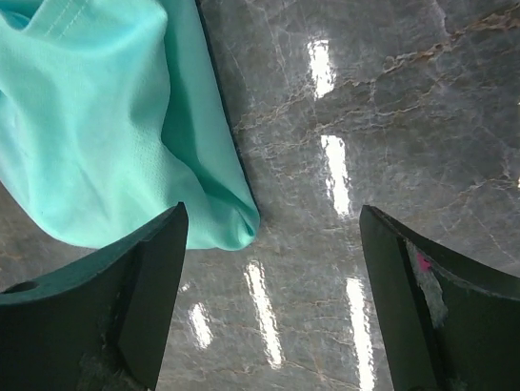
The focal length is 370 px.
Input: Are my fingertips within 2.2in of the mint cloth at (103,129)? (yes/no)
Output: no
